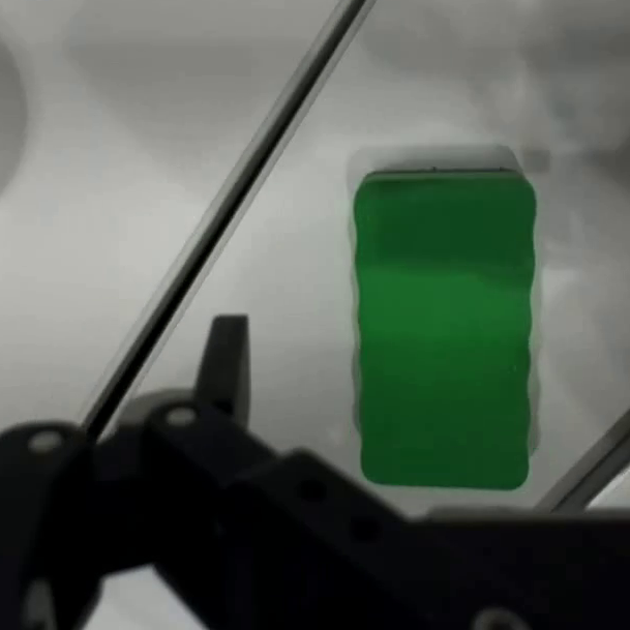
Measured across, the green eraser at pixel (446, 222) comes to 2.2 in.
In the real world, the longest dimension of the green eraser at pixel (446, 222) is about 4.3 in.
